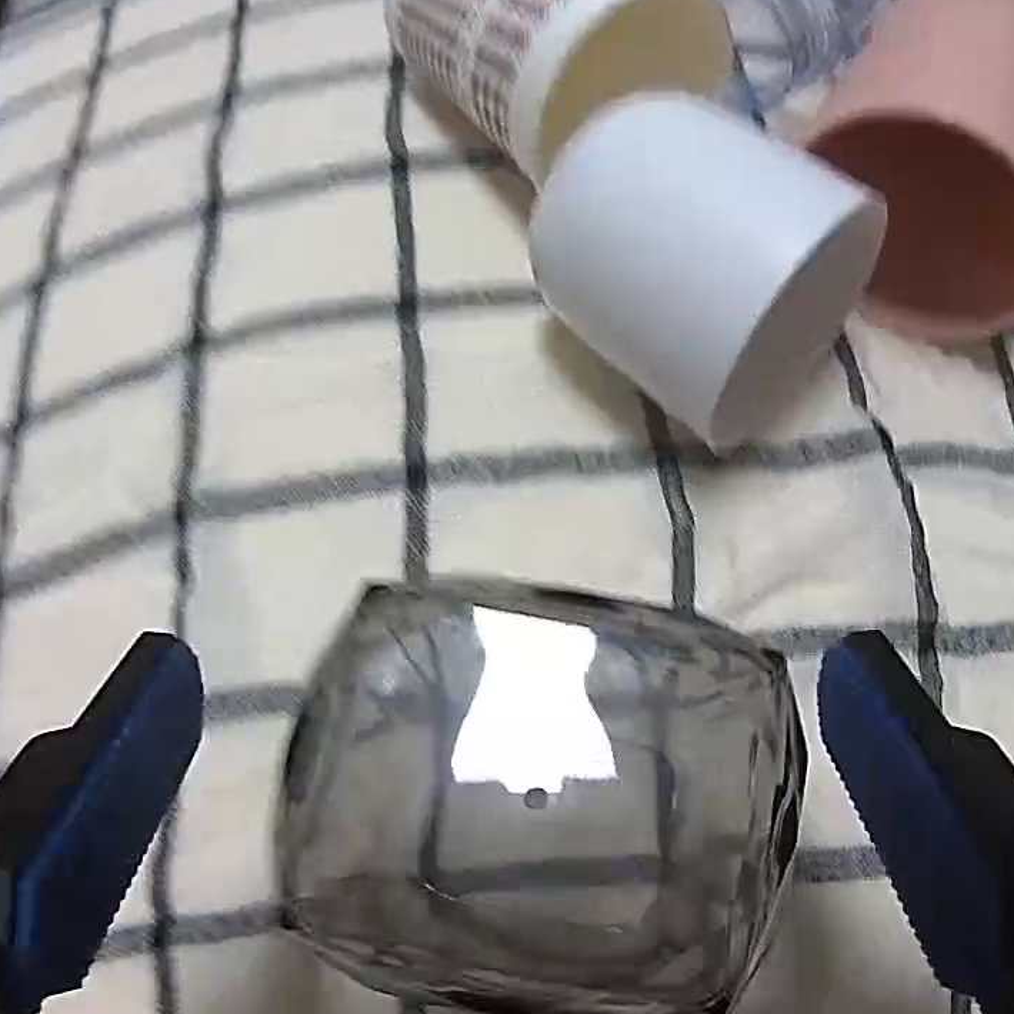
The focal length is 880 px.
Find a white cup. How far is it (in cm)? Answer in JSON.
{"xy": [699, 253], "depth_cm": 16.8}
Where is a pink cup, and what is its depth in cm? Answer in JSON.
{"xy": [944, 117], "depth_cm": 16.9}
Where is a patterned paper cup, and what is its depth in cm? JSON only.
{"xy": [523, 33], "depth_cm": 20.6}
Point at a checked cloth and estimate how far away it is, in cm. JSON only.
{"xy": [222, 349], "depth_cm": 23.3}
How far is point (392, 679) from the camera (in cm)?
9.9
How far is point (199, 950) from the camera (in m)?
0.158
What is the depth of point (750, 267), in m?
0.162
